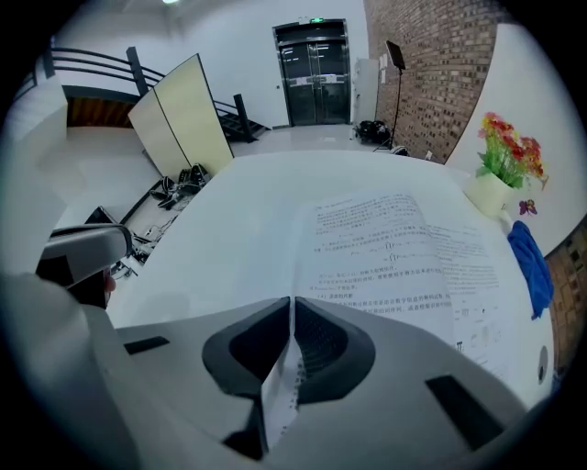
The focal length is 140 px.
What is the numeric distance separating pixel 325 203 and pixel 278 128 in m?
5.214

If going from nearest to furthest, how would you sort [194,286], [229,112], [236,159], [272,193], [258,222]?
1. [194,286]
2. [258,222]
3. [272,193]
4. [236,159]
5. [229,112]

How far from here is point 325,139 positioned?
2.706 m

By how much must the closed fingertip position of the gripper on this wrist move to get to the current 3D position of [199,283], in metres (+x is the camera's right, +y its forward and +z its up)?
(-0.116, 0.047, -0.014)

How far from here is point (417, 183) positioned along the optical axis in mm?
202

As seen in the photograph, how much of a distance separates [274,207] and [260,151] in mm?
3201

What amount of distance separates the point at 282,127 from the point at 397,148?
13.332 ft

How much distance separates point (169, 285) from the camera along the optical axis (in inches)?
5.82

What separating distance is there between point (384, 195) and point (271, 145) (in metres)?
3.449

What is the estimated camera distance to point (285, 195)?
0.236 metres

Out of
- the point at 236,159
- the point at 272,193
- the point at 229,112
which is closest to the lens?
the point at 272,193

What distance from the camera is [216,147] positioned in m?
1.689

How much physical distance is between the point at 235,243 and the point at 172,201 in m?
2.661

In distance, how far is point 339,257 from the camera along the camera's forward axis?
0.157 metres

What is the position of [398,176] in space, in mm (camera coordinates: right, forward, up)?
(205, 222, 107)

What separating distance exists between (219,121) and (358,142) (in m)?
2.559

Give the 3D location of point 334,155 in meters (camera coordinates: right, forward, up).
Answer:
(0.098, 0.302, 0.184)

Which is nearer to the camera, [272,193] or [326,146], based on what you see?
[272,193]

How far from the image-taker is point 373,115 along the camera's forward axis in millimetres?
2525

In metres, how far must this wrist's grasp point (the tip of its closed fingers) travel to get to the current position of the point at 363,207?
0.168

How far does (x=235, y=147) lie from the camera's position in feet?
10.992

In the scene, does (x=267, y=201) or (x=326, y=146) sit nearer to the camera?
(x=267, y=201)

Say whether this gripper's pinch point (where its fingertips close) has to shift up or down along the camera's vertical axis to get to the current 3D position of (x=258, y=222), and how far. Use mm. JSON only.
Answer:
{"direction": "up", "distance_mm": 67}

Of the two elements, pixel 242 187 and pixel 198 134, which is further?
pixel 198 134

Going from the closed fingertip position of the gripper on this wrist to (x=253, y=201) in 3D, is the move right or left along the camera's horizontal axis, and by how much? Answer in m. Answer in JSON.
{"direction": "left", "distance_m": 0.064}

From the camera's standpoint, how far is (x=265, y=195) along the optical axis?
24.4 cm

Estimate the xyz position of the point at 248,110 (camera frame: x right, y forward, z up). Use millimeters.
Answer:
(-1514, 3584, 4009)
